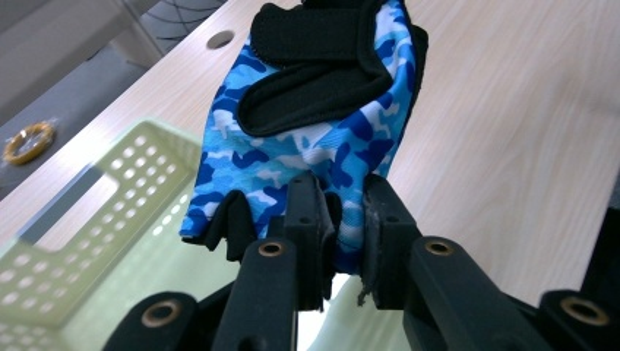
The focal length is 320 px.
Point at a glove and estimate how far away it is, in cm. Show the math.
Location: (318, 94)
Opposite edges: (216, 96), (392, 156)
Size in the image = sqrt((392 - 216)^2 + (156 - 96)^2) = 186 px
Real size: about 5.9 cm
Depth = focal length * real size / size in the image = 320 * 5.9 / 186 = 10.2 cm
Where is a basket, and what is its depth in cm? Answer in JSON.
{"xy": [72, 287], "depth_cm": 29.5}
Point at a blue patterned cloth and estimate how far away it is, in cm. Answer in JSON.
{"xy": [345, 148], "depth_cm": 8.6}
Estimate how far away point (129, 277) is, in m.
0.30
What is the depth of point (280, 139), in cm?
9.5
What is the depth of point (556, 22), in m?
0.33
